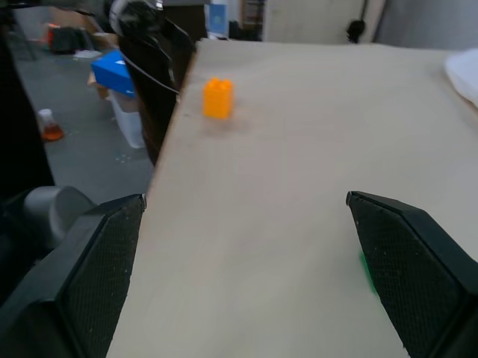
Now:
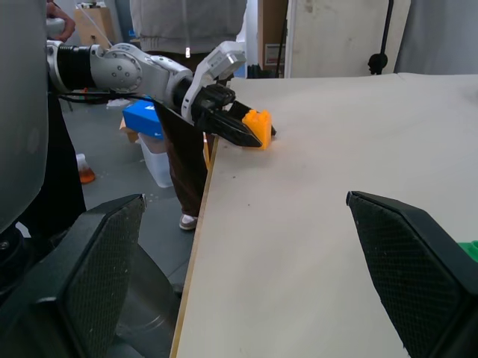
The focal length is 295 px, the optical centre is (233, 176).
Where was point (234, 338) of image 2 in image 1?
[172, 306]
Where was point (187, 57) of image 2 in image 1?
[160, 9]
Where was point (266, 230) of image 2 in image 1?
[216, 202]
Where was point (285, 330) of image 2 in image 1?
[220, 299]
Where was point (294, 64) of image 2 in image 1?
[273, 25]
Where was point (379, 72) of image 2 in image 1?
[356, 41]
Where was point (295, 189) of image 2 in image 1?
[250, 162]
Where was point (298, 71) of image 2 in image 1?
[276, 32]
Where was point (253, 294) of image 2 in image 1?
[195, 264]
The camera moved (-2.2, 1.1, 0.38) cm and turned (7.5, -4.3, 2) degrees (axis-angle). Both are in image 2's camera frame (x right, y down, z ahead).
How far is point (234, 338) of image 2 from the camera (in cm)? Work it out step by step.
In image 1: (172, 306)
Lens distortion: small
With the camera's turn undone = (172, 306) rotated by (-7.5, 4.3, -2) degrees = (197, 355)
Disparity in x = 197 - 234 = -37 px
Pixels from centre = 197 - 233 = -36 px
Depth = (focal length * move right - pixels from centre * move ahead) / disparity = (295 * (-2.2) - (-36) * 0.38) / (-37) = (-649 - (-13.68)) / (-37) = -635.32 / (-37) = 17.2 cm
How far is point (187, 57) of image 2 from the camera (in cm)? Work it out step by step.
In image 1: (160, 9)
Lens distortion: small
With the camera's turn undone = (160, 9) rotated by (-7.5, 4.3, -2) degrees = (182, 61)
Disparity in x = 182 - 187 = -5 px, too small to triangulate
Depth by eye ~ 88.7 cm
